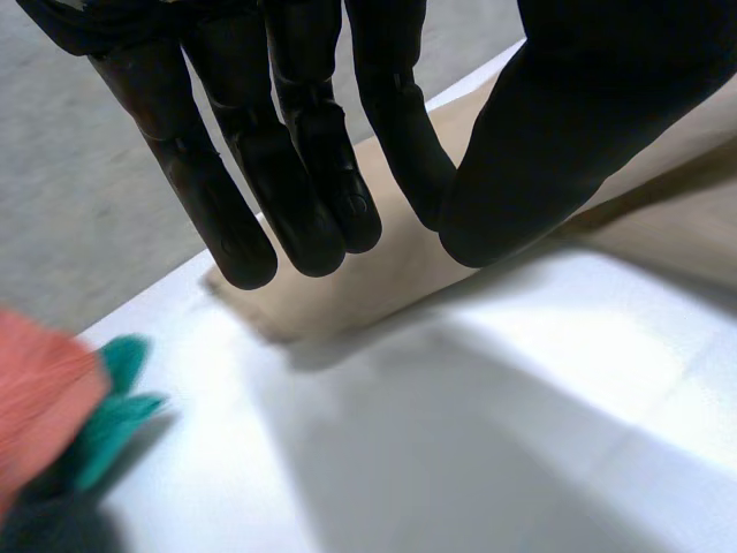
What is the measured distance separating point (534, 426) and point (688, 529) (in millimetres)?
45

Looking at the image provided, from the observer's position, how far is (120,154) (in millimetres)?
519

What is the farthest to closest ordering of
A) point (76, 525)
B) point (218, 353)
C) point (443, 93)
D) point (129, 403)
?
point (443, 93) > point (218, 353) > point (129, 403) > point (76, 525)

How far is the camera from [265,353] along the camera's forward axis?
0.839 feet

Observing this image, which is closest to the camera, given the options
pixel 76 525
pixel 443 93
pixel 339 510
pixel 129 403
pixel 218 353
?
pixel 339 510

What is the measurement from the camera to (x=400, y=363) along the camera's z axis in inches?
7.61

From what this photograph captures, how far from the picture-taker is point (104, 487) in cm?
21.7

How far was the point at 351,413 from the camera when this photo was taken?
18.2 cm

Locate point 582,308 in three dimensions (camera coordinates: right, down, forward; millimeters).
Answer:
(81, 11, 172)

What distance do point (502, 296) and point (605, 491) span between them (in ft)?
0.318

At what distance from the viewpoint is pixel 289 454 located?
178 millimetres

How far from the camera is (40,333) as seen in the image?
0.830 ft

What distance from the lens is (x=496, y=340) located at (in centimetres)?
17.8

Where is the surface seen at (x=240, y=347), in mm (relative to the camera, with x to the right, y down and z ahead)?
(-79, 41, 277)

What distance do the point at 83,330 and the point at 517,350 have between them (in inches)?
21.53

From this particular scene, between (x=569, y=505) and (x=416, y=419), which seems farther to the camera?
(x=416, y=419)

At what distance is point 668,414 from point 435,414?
0.070 metres

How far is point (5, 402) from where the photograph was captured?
200mm

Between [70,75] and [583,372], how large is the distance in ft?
1.880

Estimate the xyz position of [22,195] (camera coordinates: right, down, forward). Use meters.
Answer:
(-0.377, -0.093, 0.486)

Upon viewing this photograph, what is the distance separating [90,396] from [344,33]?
554 millimetres

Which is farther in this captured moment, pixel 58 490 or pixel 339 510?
pixel 58 490

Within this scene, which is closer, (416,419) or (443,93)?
(416,419)
